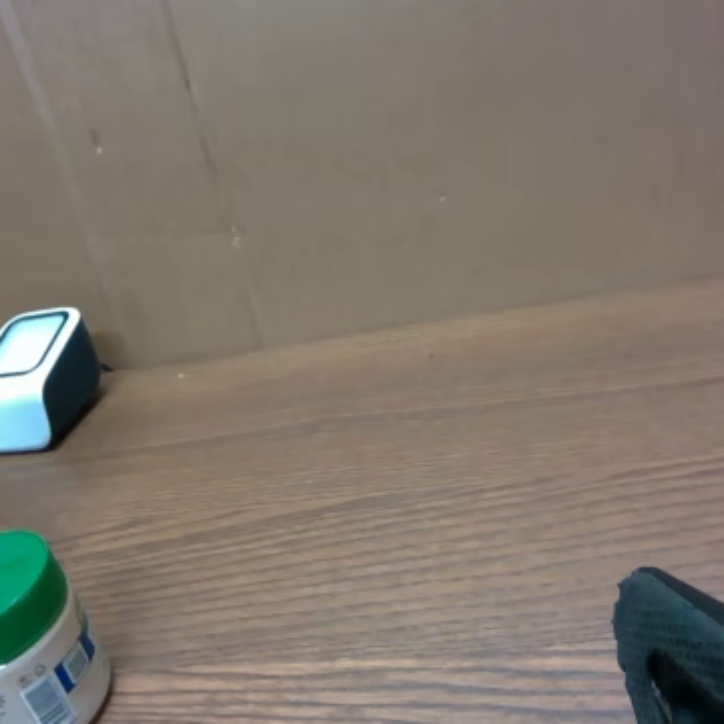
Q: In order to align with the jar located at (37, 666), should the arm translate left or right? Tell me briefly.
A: That's left.
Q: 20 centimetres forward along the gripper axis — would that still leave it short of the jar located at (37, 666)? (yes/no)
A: No
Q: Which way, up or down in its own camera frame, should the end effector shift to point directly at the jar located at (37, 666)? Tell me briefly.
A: Direction: down.
